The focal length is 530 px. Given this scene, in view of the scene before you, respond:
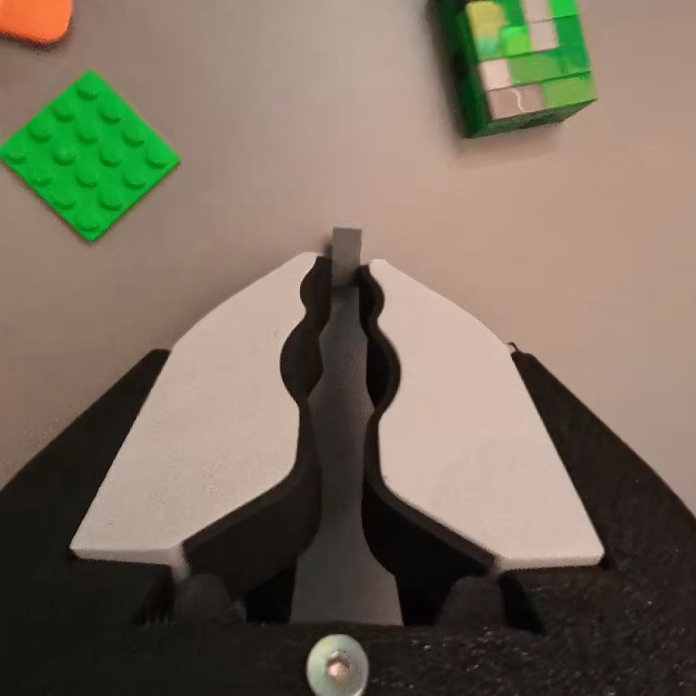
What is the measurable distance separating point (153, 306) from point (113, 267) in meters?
0.01

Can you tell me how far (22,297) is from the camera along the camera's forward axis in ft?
0.44

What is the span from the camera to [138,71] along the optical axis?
136 millimetres

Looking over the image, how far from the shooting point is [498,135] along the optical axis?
0.15 meters

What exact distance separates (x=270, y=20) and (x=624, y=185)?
11.9cm

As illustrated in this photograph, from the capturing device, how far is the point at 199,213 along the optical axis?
142 millimetres

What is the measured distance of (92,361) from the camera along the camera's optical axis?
0.458ft

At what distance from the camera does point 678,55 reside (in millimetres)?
164

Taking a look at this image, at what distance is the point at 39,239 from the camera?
13.5 cm

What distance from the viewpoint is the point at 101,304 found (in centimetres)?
13.9

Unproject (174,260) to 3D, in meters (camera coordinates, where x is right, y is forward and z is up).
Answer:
(-0.047, 0.142, 0.025)

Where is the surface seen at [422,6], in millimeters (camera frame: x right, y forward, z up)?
(22, 149, 102)

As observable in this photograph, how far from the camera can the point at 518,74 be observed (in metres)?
0.14

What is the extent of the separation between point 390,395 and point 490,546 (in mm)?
31

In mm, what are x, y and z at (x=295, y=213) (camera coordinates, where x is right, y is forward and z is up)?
(-15, 146, 39)

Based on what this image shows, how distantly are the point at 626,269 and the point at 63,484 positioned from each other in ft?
0.53
